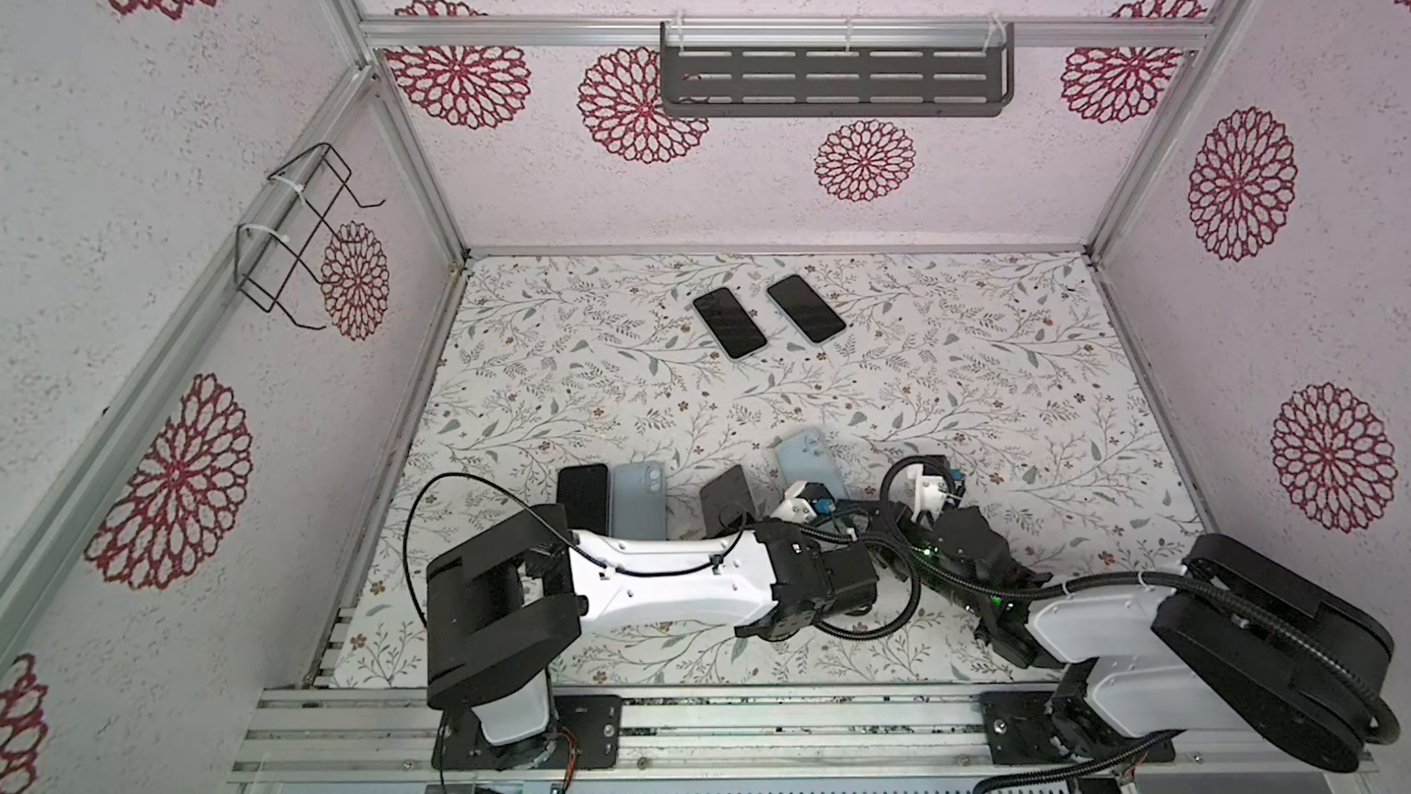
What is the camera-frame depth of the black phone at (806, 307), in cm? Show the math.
Edges: (777, 279), (834, 335)
Physical span ≈ 14.3 cm
Apparent span = √((834 − 777)² + (335 − 279)²) = 80 px
Focal length ≈ 680 px
Distance from the camera = focal length × physical span / apparent span = 680 × 14.3 / 80 = 121.5 cm
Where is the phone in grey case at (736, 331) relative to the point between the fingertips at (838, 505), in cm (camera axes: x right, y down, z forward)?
-13.4, -21.5, 26.0
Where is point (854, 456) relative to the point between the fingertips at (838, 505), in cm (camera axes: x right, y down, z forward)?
4.0, -3.7, 12.1
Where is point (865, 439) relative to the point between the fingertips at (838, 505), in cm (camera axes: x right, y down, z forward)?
5.8, -5.8, 13.7
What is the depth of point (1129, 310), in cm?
120.8
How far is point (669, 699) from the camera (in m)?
0.791
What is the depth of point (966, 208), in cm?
122.6
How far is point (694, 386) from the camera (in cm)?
105.6
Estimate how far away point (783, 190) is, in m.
1.196
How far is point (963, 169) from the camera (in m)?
1.160
